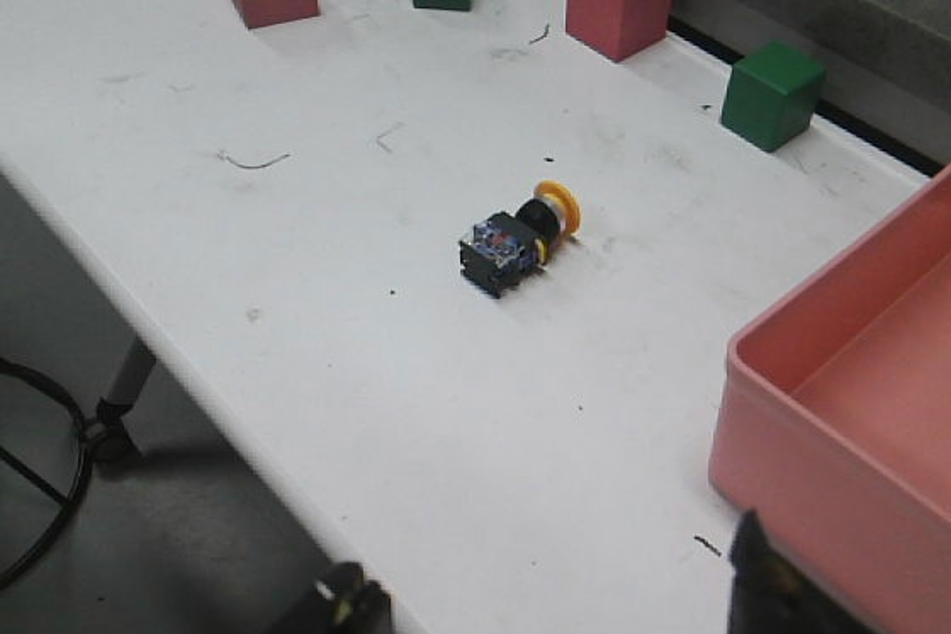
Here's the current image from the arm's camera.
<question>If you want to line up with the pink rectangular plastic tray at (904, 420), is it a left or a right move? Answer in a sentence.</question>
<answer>I'm going with right.</answer>
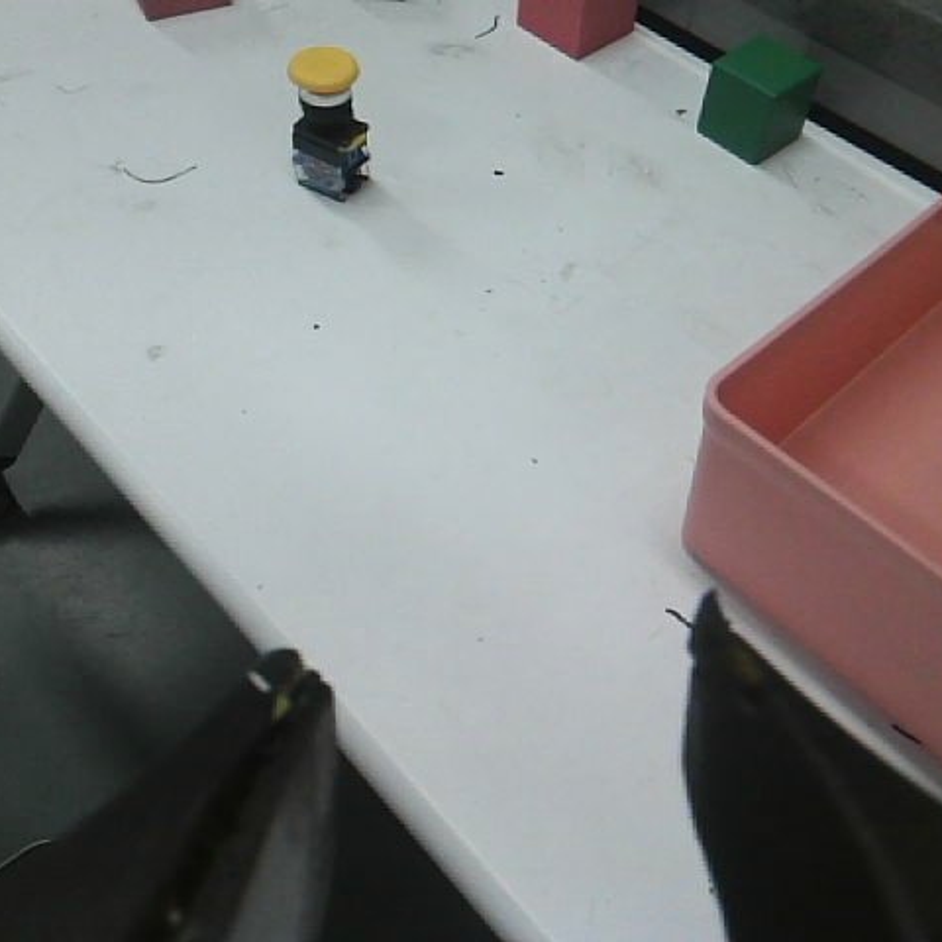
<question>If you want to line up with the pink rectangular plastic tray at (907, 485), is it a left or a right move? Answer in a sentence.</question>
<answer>I'm going with right.</answer>
